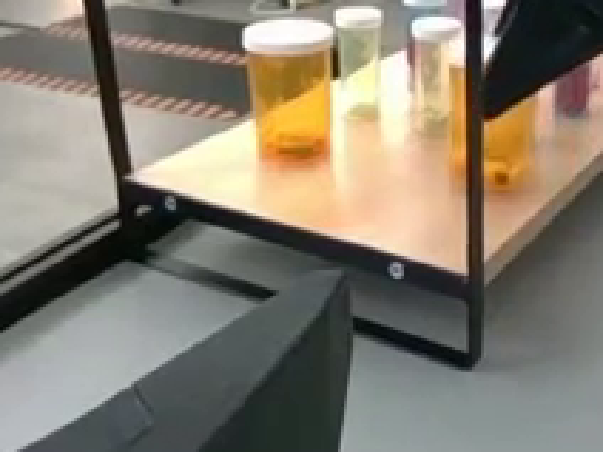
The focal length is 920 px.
Let me know the depth of pixel column 61, row 98. Give it in meters. 2.82 m
I want to know how far pixel column 157, row 1 is from the camera. Give it in meters. 3.51 m
What distance is pixel column 61, row 49 from the camera at? Give it in meters. 3.19 m
How much further away from here is pixel column 63, row 52 than pixel column 305, row 140? Give it in meters. 2.66 m
For this image, determine the depth of pixel column 541, row 135. Give it in meters. 0.50 m
Range to pixel column 465, row 271? Give it in meters. 0.39 m
